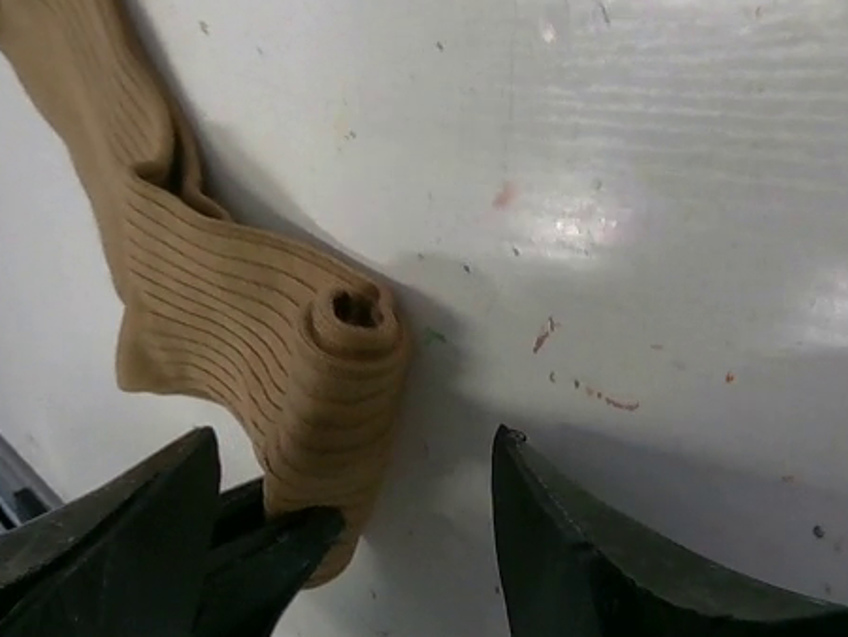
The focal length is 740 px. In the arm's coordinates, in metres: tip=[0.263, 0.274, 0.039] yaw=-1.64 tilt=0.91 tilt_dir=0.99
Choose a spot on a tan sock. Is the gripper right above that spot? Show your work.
Tan sock: pixel (253, 323)
Spot straight below the gripper: (454, 400)
Gap right in the picture: about -0.058 m
Gap up in the picture: about 0.003 m
Picture right, in the arm's axes = (cos(yaw), sin(yaw)) = (cos(-1.64), sin(-1.64)) = (-0.069, -0.998)
Picture up, in the arm's axes = (-sin(yaw), cos(yaw)) = (0.998, -0.069)
Move = gap right * picture right + gap up * picture up = -0.058 * (-0.069, -0.998) + 0.003 * (0.998, -0.069) = (0.007, 0.058) m
Goal = tip + move = (0.263, 0.274) + (0.007, 0.058) = (0.270, 0.332) m
Length of the move = sqrt(0.007^2 + 0.058^2) = 0.058 m
Lined up (within 0.02 m)? 0.058 >= 0.02, so no
